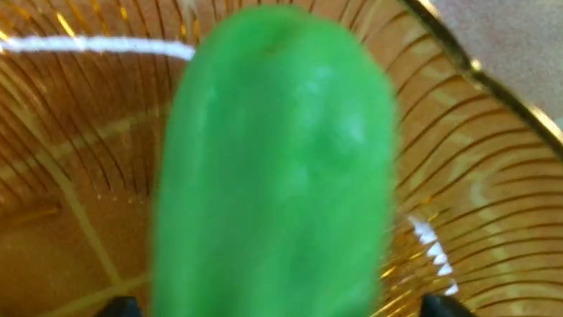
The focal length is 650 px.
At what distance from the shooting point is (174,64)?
16.4 centimetres

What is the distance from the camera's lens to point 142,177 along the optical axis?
0.171m

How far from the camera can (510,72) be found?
172 millimetres

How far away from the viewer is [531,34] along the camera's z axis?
0.558 ft

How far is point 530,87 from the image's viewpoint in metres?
0.173
